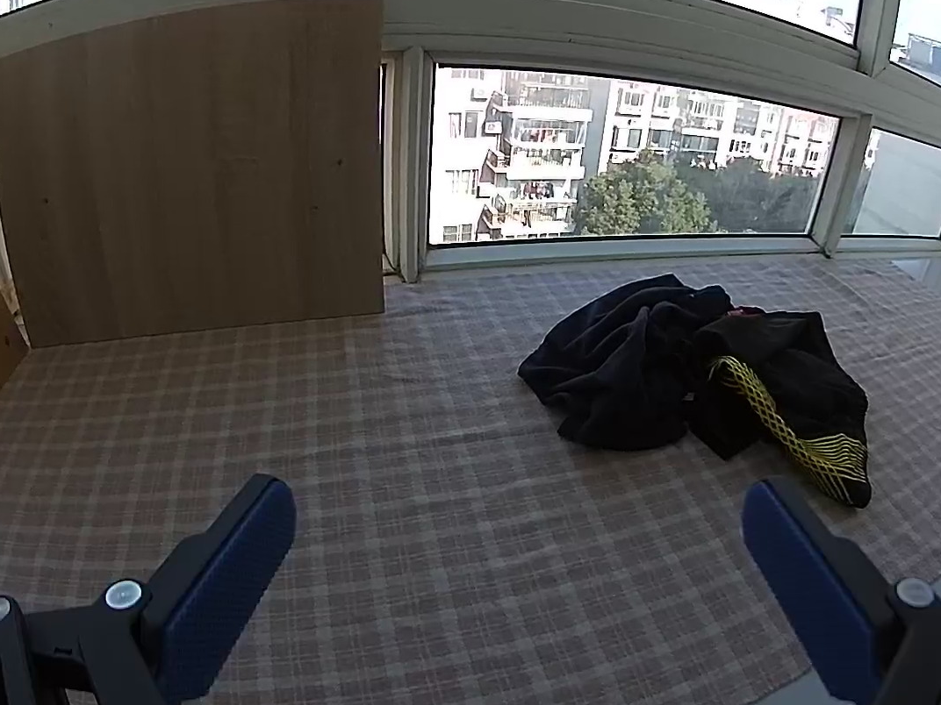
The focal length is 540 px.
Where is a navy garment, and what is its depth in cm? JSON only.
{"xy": [619, 364], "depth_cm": 50.4}
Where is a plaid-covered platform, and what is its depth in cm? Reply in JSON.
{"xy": [497, 605], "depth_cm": 37.4}
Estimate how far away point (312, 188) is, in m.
0.613
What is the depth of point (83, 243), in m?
0.510
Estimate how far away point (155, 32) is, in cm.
44.3
